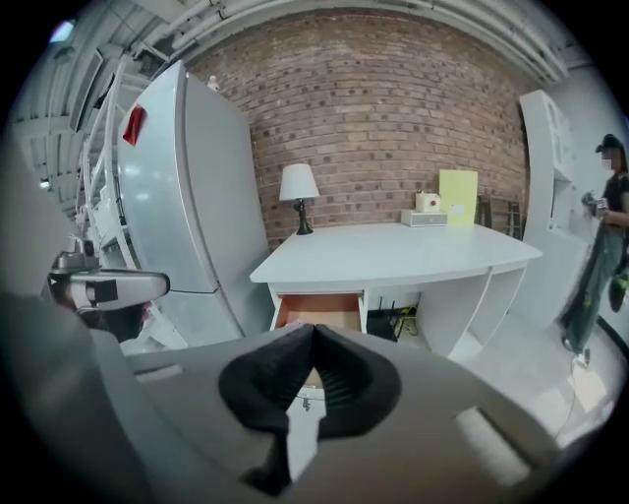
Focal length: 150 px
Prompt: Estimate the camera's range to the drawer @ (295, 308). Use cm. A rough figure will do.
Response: 56 cm

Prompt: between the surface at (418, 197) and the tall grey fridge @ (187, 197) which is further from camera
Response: The surface at (418, 197)

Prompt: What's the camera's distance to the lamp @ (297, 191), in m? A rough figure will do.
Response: 0.68 m

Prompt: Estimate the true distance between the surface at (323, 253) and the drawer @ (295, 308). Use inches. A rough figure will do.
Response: 10 in

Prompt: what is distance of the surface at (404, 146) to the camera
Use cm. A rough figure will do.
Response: 70 cm

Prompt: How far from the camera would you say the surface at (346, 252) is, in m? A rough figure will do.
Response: 0.54 m

